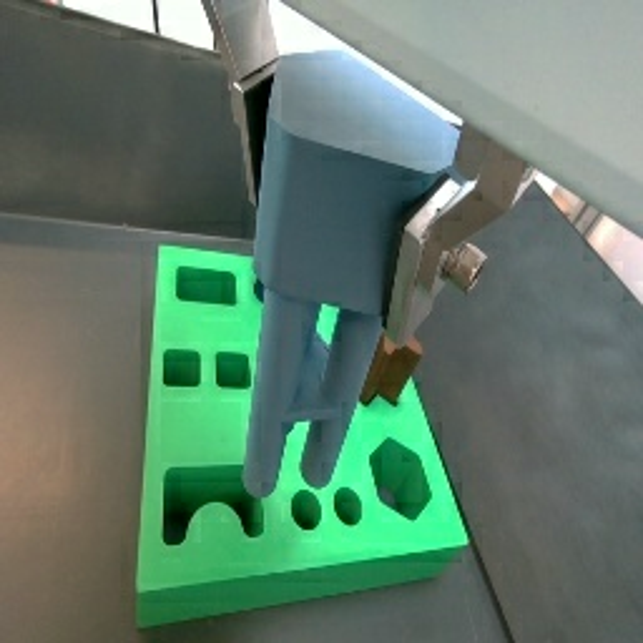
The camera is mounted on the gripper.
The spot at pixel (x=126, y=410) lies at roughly 321 millimeters from the camera.
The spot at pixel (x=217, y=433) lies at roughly 279 millimeters from the camera.
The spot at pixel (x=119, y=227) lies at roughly 433 millimeters from the camera.
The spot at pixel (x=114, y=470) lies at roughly 292 millimeters from the camera.
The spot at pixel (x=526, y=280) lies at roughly 411 millimeters from the camera.
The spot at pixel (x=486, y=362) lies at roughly 402 millimeters from the camera.
